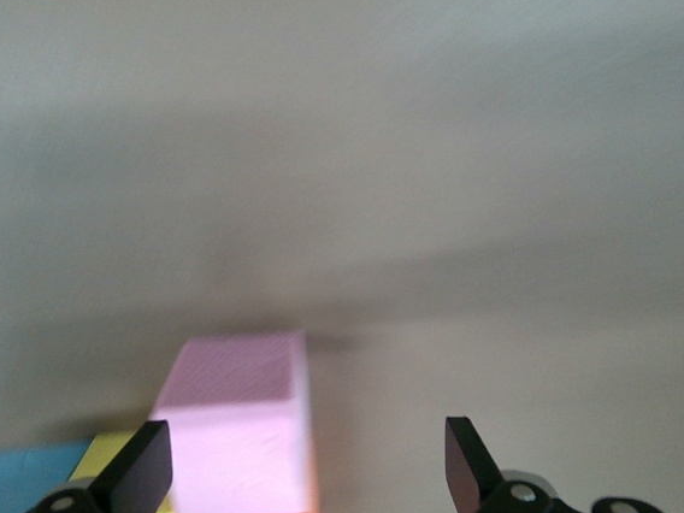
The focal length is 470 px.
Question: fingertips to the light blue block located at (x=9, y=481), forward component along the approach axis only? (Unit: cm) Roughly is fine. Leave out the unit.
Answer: 7

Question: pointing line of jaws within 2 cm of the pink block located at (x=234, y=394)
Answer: no

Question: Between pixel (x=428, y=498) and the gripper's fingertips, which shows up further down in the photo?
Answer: pixel (x=428, y=498)

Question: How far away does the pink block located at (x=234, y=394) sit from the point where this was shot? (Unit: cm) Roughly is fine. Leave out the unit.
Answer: 19

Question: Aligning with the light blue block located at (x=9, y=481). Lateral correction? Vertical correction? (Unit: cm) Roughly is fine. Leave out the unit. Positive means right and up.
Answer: (-16, -7)

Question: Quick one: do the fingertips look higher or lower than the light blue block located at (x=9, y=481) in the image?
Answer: higher

